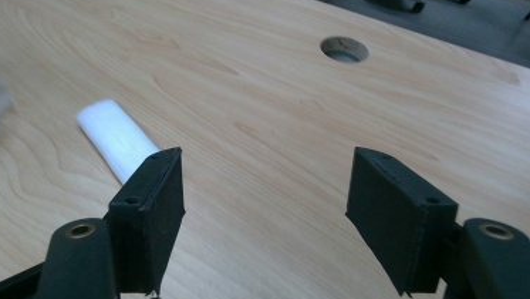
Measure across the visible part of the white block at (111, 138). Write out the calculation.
Real span ~ 3.1 cm
Opposite edges: (98, 150), (133, 120)
Apparent span = sqrt((133 - 98)**2 + (150 - 120)**2) = 46 px
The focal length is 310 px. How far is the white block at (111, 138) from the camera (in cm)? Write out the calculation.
Depth = focal length * real span / apparent span = 310 * 3.1 / 46 = 20.9 cm
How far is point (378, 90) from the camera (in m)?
0.272
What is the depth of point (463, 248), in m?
0.065
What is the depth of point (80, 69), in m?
0.279
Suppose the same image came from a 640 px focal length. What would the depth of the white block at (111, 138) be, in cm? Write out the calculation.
Depth = focal length * real span / apparent span = 640 * 3.1 / 46 = 43.1 cm
